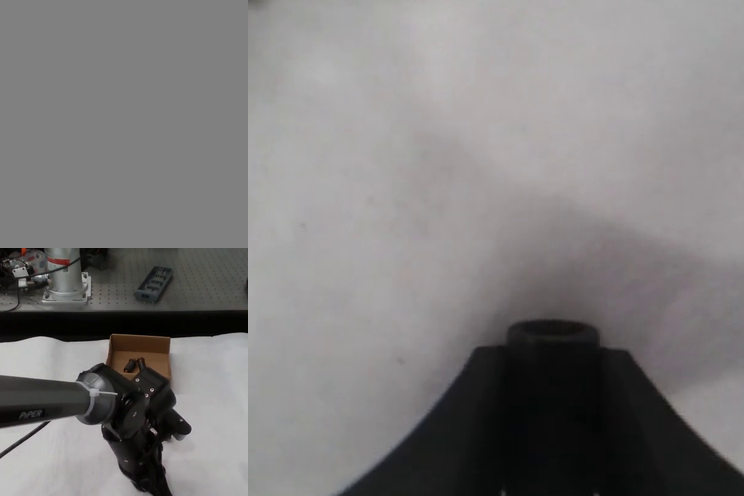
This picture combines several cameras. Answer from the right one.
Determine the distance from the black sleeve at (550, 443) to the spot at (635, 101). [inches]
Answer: 2.5 inches
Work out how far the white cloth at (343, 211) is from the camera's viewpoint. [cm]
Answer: 11.4 centimetres
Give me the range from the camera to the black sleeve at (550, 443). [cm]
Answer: 10.3 centimetres
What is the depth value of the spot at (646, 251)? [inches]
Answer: 4.6 inches
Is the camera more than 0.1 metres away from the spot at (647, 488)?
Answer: no
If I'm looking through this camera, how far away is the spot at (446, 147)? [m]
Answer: 0.113 metres
